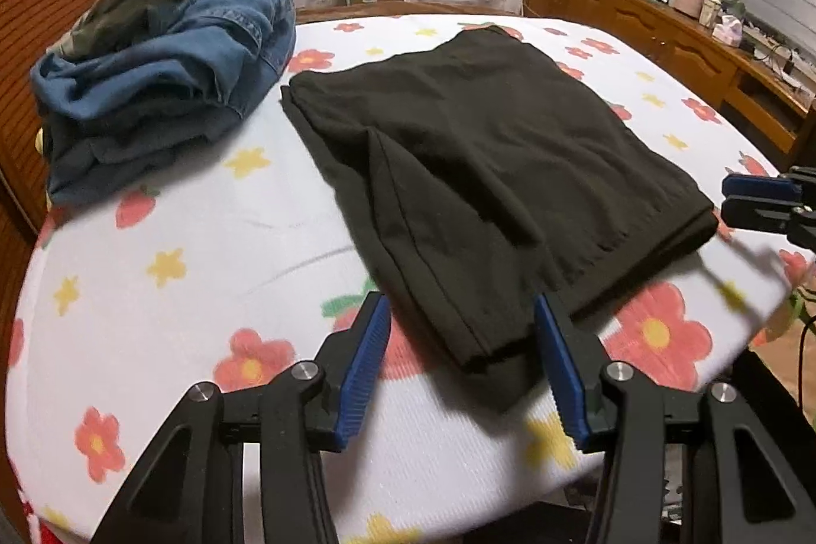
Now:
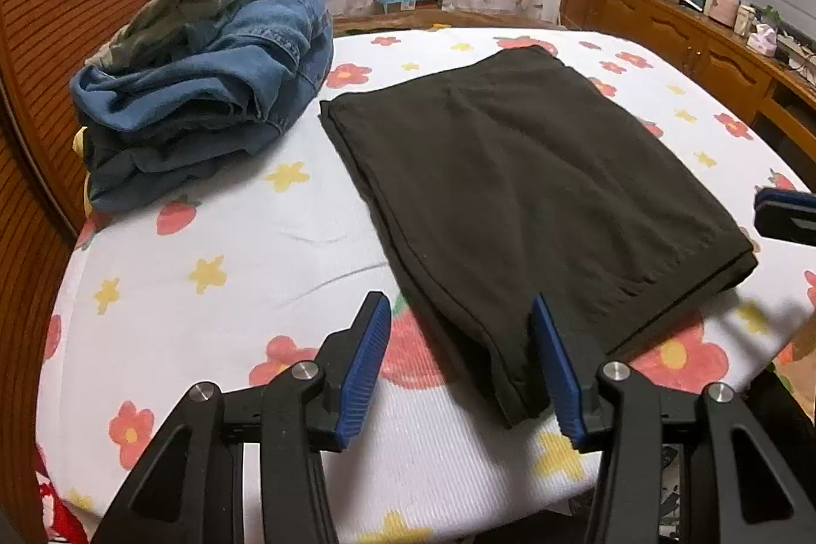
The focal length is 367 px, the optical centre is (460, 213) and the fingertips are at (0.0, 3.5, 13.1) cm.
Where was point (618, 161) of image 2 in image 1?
[584, 139]
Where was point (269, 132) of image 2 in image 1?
[229, 117]
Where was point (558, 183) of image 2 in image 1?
[526, 158]
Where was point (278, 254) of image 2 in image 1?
[239, 242]
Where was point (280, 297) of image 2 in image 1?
[242, 287]
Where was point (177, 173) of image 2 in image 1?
[136, 163]
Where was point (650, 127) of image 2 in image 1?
[617, 109]
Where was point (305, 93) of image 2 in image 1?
[267, 78]
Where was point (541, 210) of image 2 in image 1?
[510, 186]
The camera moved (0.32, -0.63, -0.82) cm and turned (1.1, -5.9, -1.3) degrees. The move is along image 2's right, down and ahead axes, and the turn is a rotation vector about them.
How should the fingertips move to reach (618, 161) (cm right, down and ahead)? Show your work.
Match in image 1: (584, 139)
Lens distortion: too large to triangulate
Estimated depth: about 21.2 cm
Right of the camera: about 9.8 cm
Down from the camera: about -3.2 cm
Offset = (right, down, depth) - fingertips = (9.8, -3.2, 21.2) - (0.0, 3.5, 13.1) = (9.8, -6.7, 8.1) cm
Would the fingertips close on that exact spot? no
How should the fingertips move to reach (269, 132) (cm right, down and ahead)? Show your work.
Match in image 1: (229, 117)
Lens distortion: too large to triangulate
Estimated depth: about 22.0 cm
Right of the camera: about -13.0 cm
Down from the camera: about -5.5 cm
Offset = (right, down, depth) - fingertips = (-13.0, -5.5, 22.0) - (0.0, 3.5, 13.1) = (-13.0, -9.0, 8.9) cm
Would the fingertips close on that exact spot? no
